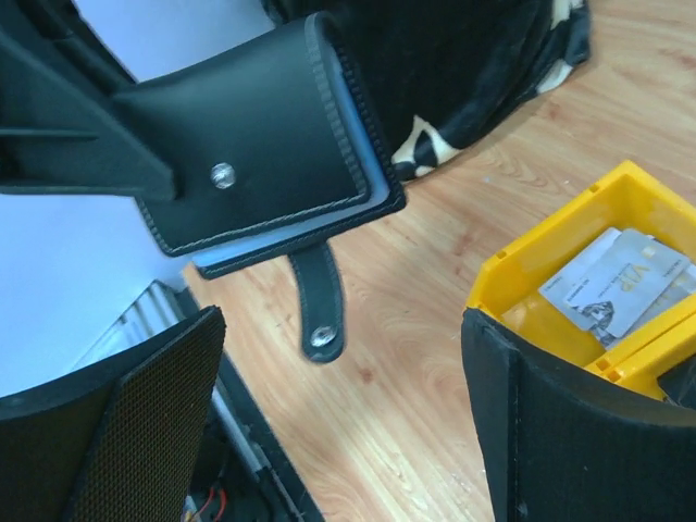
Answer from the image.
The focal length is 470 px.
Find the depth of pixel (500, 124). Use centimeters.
53.3

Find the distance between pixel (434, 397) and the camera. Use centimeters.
42.9

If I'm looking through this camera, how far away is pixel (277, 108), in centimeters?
15.5

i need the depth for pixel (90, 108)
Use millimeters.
173

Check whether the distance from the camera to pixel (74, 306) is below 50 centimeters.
No.

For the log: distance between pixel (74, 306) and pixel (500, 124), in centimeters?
62.2

